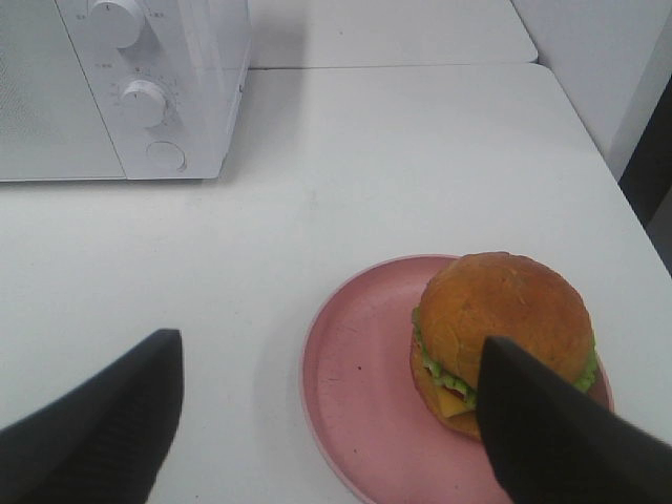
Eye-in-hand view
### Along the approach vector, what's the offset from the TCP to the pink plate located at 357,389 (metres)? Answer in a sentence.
To be level with the pink plate located at 357,389, the gripper must still advance 0.186 m.

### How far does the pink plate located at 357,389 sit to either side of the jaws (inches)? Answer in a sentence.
With respect to the gripper tips, the lateral displacement of the pink plate located at 357,389 is 0.7 in to the right.

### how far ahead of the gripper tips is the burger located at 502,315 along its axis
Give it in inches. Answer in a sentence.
The approach-axis offset between the TCP and the burger located at 502,315 is 5.0 in.

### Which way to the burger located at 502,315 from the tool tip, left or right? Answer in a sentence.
Relative to my fingers, the burger located at 502,315 is on my right.

